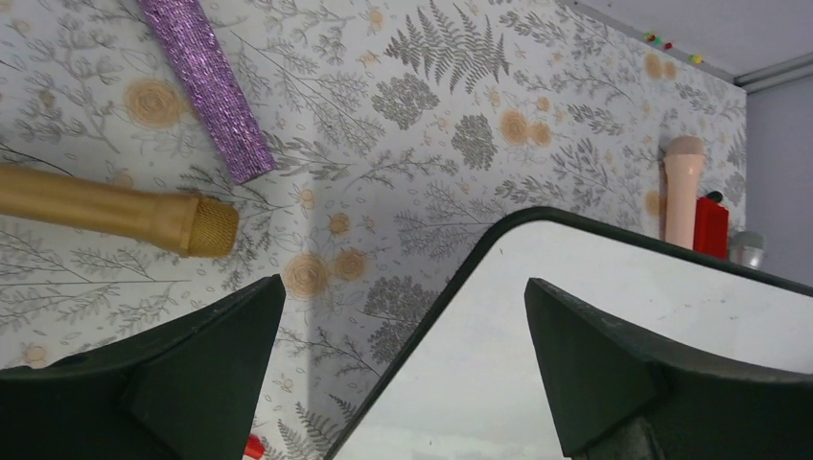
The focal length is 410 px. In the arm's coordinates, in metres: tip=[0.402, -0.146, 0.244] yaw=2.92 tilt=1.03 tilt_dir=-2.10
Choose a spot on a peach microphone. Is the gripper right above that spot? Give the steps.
Peach microphone: at (184, 222)
Going straight down, the gripper lands at: (283, 276)
Offset right in the image ≈ -0.077 m
Offset up in the image ≈ 0.038 m
Image right, in the arm's axes = (cos(yaw), sin(yaw)) = (cos(2.92), sin(2.92)) = (-0.976, 0.220)
Image up, in the arm's axes = (-sin(yaw), cos(yaw)) = (-0.220, -0.976)
Move = offset right × image right + offset up × image up = -0.077 × (-0.976, 0.220) + 0.038 × (-0.220, -0.976) = (0.067, -0.054) m
Goal = tip + move = (0.402, -0.146) + (0.067, -0.054) = (0.469, -0.200) m
Distance to move = √(0.067² + (-0.054)²) = 0.086 m
Lined up (within 0.02 m)? 0.086 ≥ 0.02, so no
